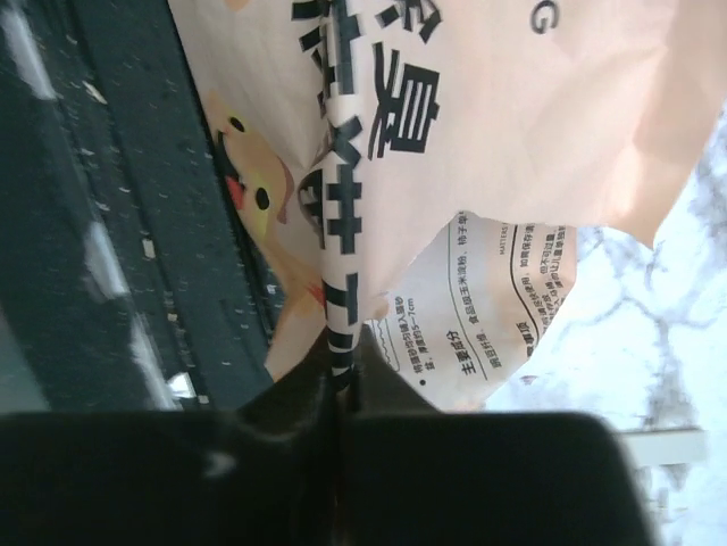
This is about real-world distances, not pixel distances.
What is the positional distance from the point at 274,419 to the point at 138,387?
0.204m

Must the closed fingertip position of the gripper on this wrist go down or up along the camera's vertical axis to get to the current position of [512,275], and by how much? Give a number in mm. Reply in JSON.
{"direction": "up", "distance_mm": 19}

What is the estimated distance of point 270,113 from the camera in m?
0.104

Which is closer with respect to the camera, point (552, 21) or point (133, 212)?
point (552, 21)

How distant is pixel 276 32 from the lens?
0.097 metres

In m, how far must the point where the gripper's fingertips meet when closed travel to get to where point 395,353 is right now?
0.017

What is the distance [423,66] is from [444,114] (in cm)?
1.2

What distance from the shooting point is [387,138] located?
9.5 centimetres

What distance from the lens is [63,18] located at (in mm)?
195

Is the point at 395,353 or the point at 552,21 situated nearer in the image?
the point at 552,21

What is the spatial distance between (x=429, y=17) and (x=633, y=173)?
69mm

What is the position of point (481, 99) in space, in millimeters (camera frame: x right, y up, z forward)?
(27, 41, 104)

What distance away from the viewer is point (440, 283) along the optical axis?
16.7 centimetres

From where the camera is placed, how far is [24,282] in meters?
0.220

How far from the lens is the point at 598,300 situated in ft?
0.865

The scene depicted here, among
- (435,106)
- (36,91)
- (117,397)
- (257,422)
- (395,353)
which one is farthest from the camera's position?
(117,397)

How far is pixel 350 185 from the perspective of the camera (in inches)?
3.48

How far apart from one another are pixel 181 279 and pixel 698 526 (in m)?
0.395

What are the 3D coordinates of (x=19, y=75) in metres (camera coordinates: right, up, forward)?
(-0.155, 0.089, 0.197)

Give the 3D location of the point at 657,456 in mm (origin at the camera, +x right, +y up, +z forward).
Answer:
(198, -124, 301)

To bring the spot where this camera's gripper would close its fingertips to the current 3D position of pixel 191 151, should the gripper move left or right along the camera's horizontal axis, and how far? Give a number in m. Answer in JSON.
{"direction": "left", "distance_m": 0.080}

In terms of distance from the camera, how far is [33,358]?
0.231m

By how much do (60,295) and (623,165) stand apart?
251 mm

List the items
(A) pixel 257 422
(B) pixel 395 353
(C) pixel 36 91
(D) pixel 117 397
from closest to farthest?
(A) pixel 257 422, (B) pixel 395 353, (C) pixel 36 91, (D) pixel 117 397

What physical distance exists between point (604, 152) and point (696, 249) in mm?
201

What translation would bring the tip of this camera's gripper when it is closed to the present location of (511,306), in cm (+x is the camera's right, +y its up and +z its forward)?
(6.1, 0.8, 1.9)

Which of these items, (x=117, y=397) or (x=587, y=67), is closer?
(x=587, y=67)
